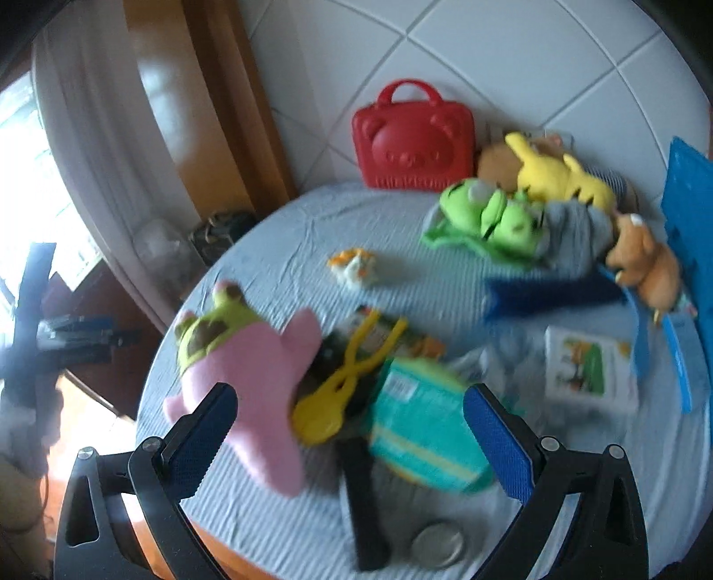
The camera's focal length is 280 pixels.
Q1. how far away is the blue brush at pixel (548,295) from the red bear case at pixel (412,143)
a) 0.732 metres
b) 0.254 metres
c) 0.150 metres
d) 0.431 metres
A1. d) 0.431 metres

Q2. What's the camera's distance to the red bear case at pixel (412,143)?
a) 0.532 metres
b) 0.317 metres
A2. a) 0.532 metres

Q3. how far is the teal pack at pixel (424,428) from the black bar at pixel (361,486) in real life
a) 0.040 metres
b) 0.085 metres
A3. b) 0.085 metres

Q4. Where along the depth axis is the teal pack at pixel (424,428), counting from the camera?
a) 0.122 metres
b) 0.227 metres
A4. b) 0.227 metres

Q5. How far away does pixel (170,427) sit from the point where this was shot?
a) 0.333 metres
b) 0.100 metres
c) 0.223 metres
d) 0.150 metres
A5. a) 0.333 metres

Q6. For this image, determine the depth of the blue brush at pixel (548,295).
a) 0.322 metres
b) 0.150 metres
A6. a) 0.322 metres

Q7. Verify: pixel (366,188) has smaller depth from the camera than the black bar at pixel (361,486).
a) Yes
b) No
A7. b) No

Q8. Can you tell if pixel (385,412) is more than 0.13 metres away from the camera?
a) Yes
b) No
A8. a) Yes

